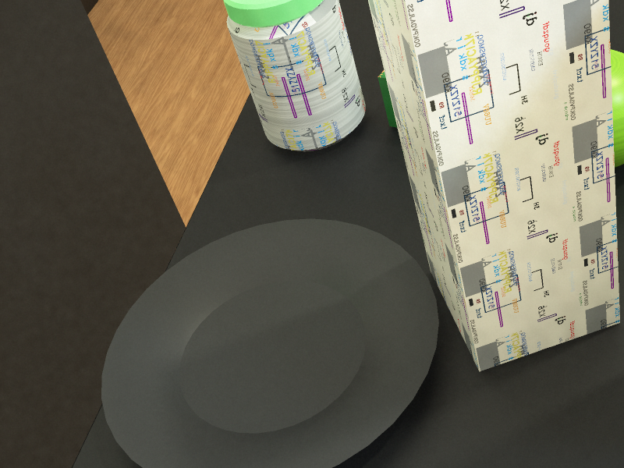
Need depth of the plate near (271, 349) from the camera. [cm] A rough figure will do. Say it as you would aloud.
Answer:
forty-six centimetres
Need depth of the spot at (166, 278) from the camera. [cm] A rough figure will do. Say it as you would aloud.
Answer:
fifty centimetres
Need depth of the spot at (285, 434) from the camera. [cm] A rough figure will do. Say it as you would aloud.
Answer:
forty-two centimetres
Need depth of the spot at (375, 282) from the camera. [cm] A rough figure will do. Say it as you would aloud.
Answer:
forty-seven centimetres
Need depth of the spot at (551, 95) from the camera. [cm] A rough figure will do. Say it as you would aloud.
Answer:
thirty-three centimetres
